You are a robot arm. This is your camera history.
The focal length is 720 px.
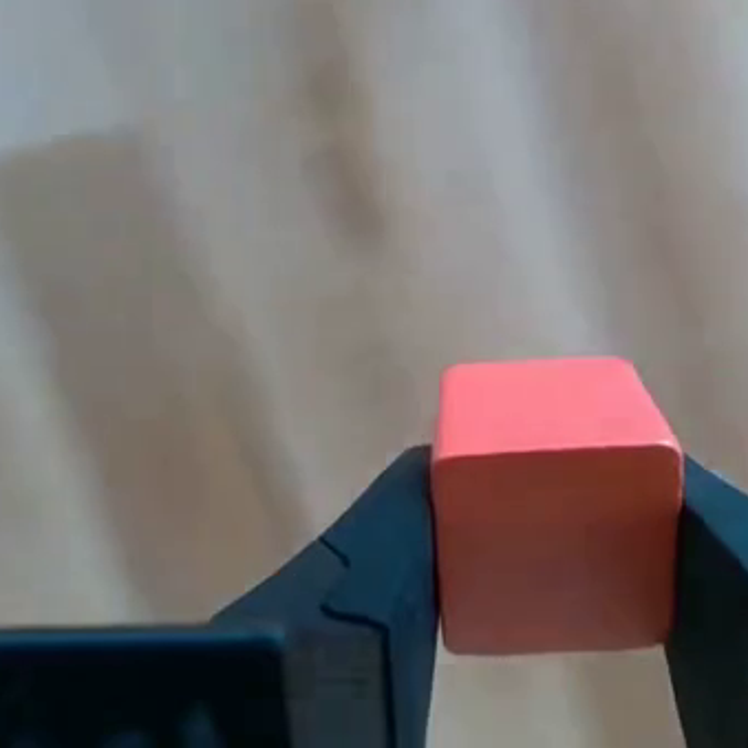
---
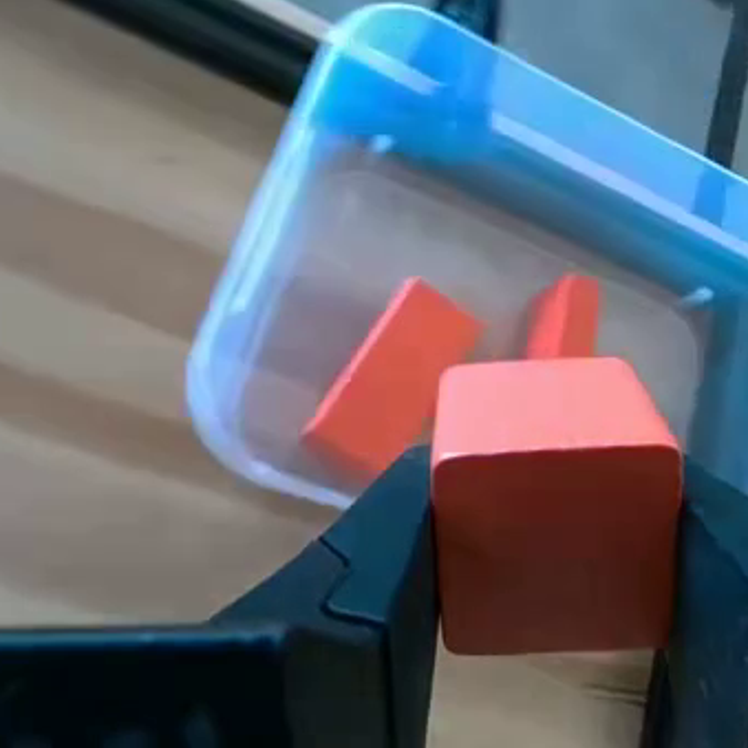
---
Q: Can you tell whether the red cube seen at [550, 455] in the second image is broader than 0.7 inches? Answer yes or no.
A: yes
